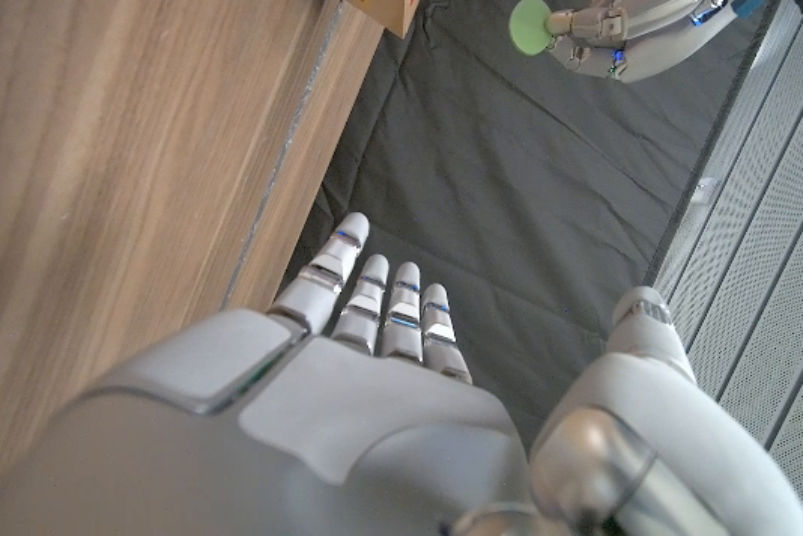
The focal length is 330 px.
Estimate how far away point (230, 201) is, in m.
0.32
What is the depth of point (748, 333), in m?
1.35
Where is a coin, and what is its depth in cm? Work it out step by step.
Location: (530, 23)
Edges: (509, 27), (546, 27)
Apparent size = 546 - 509 = 37 px
Physical size ≈ 3.7 cm
Depth = focal length × physical size / apparent size = 330 × 3.7 / 37 = 33.0 cm
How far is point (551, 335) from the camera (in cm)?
85.2
